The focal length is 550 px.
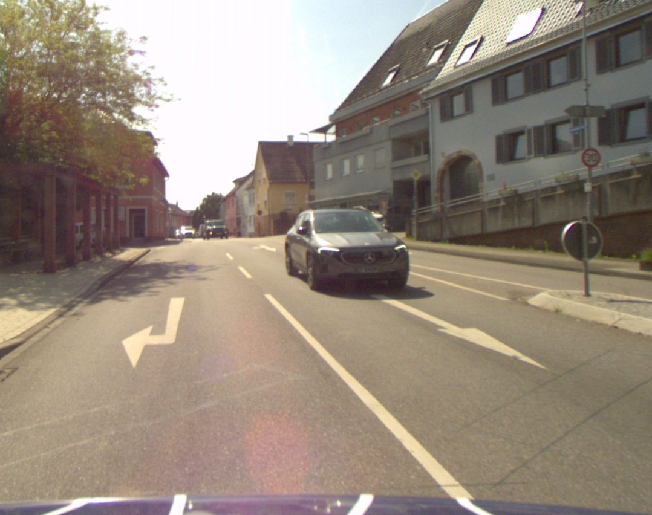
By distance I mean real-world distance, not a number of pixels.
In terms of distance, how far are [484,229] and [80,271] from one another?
618 inches

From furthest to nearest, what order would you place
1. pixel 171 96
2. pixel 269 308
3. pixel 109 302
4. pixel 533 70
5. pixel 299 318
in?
pixel 533 70 → pixel 171 96 → pixel 109 302 → pixel 269 308 → pixel 299 318

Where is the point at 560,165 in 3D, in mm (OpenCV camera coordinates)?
(9168, -3868, 25843)

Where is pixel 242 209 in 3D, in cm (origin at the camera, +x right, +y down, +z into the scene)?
(-1114, -625, 7114)

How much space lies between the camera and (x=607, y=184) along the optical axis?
19009 millimetres

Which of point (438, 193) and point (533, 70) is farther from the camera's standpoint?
point (438, 193)

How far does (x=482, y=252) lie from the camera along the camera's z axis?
21.3 meters

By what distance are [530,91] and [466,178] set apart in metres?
5.92

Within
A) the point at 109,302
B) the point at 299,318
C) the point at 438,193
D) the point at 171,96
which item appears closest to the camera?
the point at 299,318

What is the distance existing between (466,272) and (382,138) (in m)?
23.1

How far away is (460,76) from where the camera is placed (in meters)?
29.6

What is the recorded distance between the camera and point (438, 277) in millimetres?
13756

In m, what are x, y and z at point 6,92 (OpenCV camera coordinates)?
(-11.69, -6.06, 17.85)

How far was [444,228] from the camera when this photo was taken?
85.2ft

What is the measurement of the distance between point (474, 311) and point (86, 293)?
759cm

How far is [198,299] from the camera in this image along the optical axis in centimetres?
1078

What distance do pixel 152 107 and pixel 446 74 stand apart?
18101 mm

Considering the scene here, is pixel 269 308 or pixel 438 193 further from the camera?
pixel 438 193

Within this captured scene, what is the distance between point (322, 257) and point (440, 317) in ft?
9.26

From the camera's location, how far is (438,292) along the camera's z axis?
1151 centimetres

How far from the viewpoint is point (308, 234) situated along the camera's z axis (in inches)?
472

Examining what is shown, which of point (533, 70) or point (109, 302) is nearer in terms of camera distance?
point (109, 302)

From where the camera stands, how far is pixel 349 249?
1093 cm
